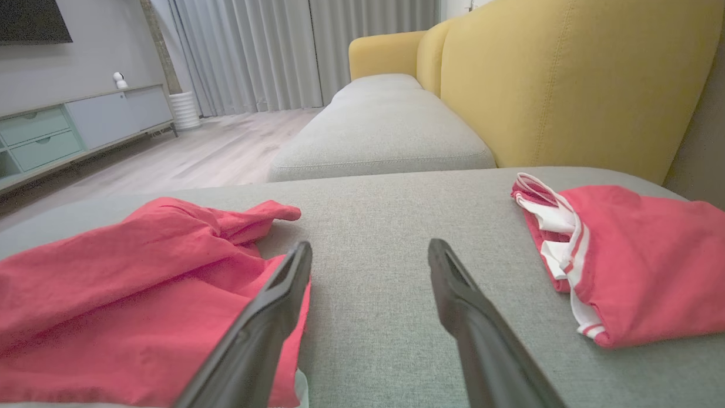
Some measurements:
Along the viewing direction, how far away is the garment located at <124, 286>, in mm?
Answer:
Its depth is about 186 mm.
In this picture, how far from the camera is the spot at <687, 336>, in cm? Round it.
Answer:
It's roughly 17 cm from the lens.
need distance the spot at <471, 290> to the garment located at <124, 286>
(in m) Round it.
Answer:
Best guess: 0.22 m.
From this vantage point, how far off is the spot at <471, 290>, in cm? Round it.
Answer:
8 cm or so.
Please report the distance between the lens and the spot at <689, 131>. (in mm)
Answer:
533 mm or so.
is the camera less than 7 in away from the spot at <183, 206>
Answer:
No
